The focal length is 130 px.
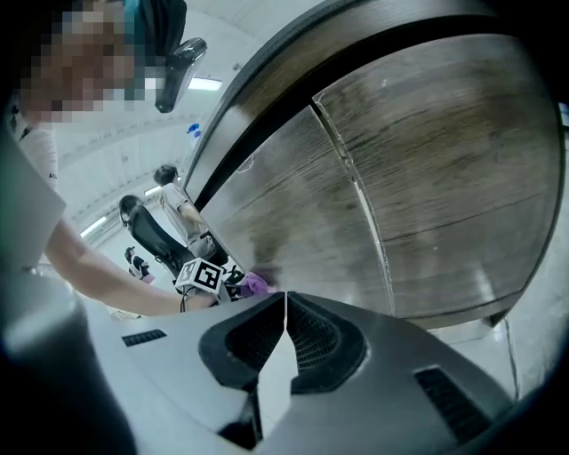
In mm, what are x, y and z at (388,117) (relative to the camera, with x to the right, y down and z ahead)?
(104, -108, 90)

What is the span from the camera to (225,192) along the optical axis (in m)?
0.251

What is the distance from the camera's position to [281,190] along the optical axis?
0.640 feet

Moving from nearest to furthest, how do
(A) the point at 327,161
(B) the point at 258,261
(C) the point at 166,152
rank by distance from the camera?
(A) the point at 327,161 → (B) the point at 258,261 → (C) the point at 166,152

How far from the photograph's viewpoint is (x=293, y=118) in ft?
0.435

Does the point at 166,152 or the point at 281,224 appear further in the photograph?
the point at 166,152

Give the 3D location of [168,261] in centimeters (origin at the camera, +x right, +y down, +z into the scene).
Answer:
(-85.0, 26.2, 79.4)

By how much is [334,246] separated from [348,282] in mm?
93

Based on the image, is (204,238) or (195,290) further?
(204,238)

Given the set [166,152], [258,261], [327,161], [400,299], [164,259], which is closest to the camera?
[327,161]

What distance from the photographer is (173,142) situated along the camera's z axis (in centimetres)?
228.2

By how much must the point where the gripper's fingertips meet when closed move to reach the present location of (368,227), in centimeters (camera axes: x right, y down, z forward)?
(12.1, -5.2, 5.8)

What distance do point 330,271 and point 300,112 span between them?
25.6 cm

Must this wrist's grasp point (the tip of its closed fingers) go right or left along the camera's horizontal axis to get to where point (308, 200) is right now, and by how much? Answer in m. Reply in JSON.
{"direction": "right", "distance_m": 0.042}

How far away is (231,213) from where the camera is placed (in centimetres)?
28.0

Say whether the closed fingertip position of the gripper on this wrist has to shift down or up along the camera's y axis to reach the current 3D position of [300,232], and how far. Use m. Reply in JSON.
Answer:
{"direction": "up", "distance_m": 0.043}

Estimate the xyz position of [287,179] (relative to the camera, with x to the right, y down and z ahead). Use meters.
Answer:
(0.005, -0.066, 0.180)

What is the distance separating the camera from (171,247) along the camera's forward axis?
0.776 metres

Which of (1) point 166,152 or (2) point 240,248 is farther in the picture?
(1) point 166,152

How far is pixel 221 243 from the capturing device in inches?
14.90

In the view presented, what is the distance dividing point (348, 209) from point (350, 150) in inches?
2.85

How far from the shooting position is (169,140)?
2.123 metres

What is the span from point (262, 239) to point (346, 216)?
0.565ft

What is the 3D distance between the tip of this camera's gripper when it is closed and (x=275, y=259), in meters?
0.195

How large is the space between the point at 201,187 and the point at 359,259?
0.355 m

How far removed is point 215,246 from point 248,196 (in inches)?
33.88

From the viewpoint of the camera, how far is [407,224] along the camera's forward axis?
0.135 metres
